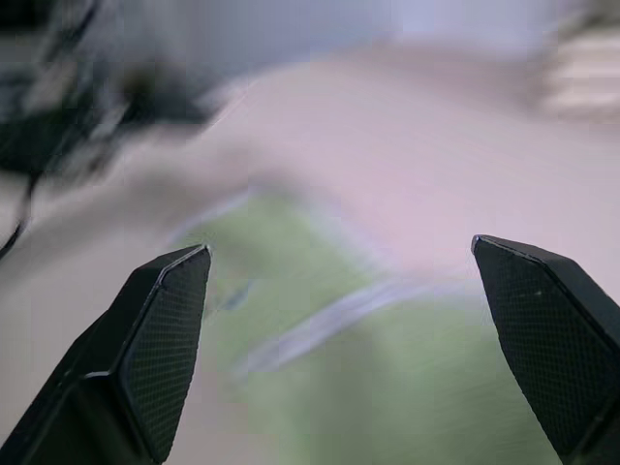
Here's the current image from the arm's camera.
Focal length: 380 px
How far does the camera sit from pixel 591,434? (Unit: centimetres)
Its depth is about 6.0cm.

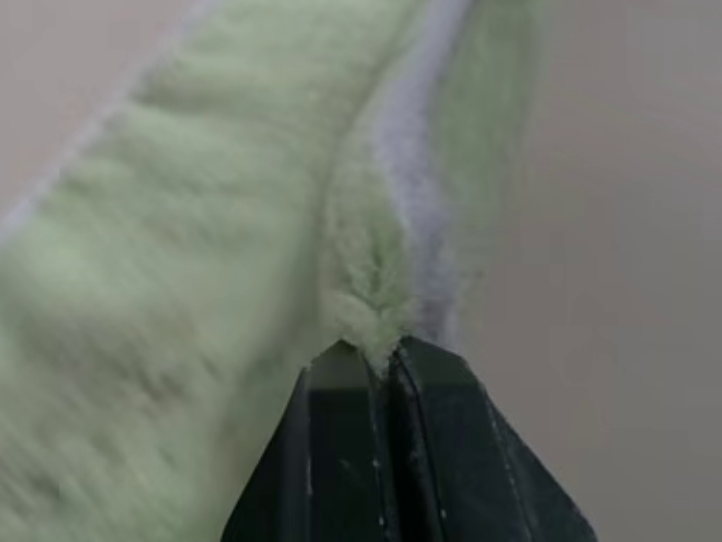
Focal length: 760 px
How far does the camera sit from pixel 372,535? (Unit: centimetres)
Its depth is about 6.1cm.

